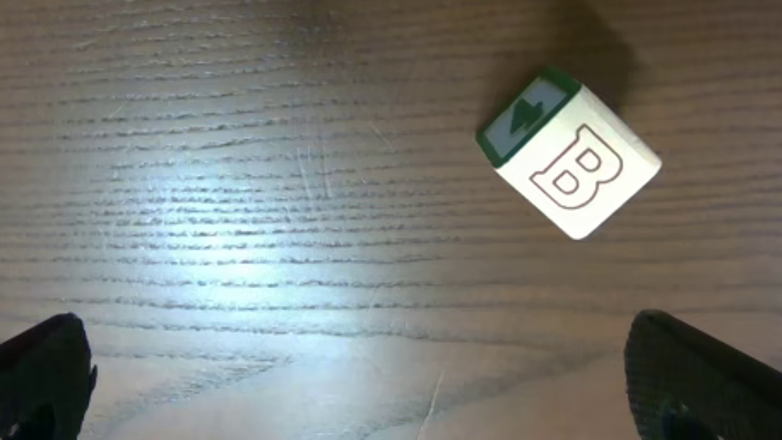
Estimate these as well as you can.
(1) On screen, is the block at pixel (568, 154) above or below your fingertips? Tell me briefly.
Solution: In the image, the block at pixel (568, 154) is above the fingertips.
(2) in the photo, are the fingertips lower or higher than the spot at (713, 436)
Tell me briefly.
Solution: In the photo, the fingertips appear higher than the spot at (713, 436).
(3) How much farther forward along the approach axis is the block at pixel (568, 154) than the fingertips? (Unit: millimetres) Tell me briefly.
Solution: About 52 millimetres, forward only.
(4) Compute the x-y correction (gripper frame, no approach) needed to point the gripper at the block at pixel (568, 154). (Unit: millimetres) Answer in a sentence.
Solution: It needs 54 millimetres right and 14 millimetres up.
